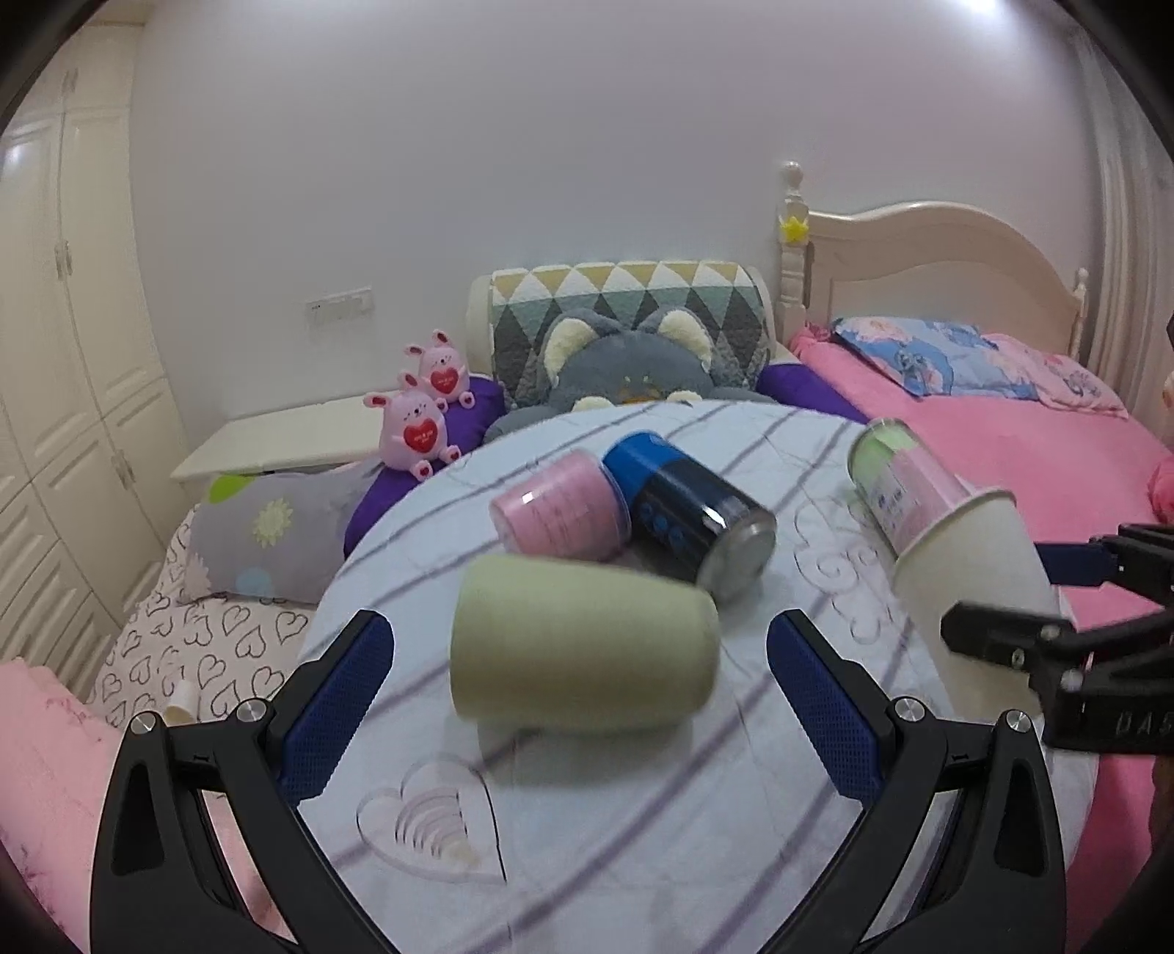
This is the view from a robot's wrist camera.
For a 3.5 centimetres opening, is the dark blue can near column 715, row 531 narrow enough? No.
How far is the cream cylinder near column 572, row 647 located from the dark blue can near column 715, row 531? 10.3 centimetres.
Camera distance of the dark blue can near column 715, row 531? 22.4 centimetres.
